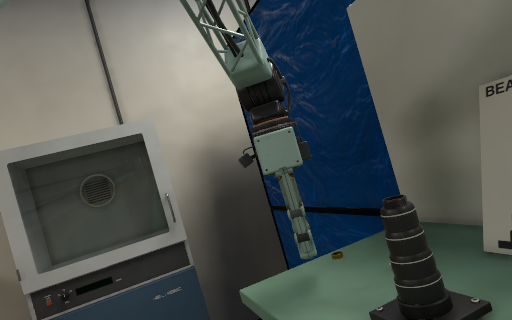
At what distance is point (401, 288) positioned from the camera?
49.1cm

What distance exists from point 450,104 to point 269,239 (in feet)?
6.64

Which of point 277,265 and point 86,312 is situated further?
point 277,265

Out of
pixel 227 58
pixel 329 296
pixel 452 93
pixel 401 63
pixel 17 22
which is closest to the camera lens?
pixel 329 296

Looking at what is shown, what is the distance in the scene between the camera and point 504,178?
0.63m

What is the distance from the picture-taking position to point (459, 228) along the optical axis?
2.690 feet

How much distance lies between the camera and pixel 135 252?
68.39 inches

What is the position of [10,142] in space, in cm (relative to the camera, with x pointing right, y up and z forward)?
(-144.9, 10.3, 219.7)

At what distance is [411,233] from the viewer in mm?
479

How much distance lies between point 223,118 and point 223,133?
0.355 ft

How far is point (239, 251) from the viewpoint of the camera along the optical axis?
2.59 m

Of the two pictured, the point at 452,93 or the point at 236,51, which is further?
the point at 452,93

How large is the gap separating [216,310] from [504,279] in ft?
7.26

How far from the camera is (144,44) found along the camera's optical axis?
8.266 ft

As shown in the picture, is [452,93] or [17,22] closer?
[452,93]

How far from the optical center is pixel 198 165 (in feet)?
8.38

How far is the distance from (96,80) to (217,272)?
4.893 ft

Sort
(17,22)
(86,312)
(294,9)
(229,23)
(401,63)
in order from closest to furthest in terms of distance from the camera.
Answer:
1. (401,63)
2. (294,9)
3. (86,312)
4. (17,22)
5. (229,23)

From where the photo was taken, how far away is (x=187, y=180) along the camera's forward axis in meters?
2.52

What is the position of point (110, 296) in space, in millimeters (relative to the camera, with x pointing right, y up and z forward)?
(-666, -625, 1704)

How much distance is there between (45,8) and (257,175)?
68.57 inches

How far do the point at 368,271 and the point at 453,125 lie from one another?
0.36m

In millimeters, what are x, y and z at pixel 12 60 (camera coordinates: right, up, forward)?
(-1469, 600, 2245)
